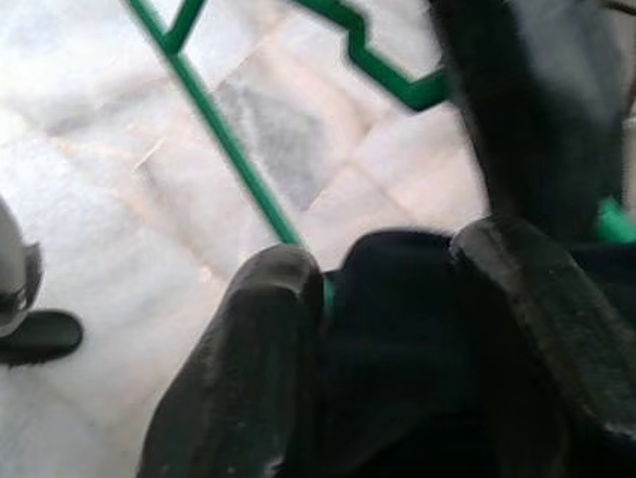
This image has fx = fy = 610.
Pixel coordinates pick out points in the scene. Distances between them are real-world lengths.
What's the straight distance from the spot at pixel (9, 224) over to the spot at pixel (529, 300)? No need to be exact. About 17 in.
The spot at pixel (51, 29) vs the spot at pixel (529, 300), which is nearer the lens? The spot at pixel (529, 300).
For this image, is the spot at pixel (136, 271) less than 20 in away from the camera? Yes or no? No.
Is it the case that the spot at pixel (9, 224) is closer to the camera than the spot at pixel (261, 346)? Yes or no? No.
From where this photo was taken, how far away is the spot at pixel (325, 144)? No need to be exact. About 39 in.
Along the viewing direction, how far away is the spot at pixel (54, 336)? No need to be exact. About 29 in.
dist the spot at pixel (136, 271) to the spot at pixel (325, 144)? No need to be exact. About 14 in.
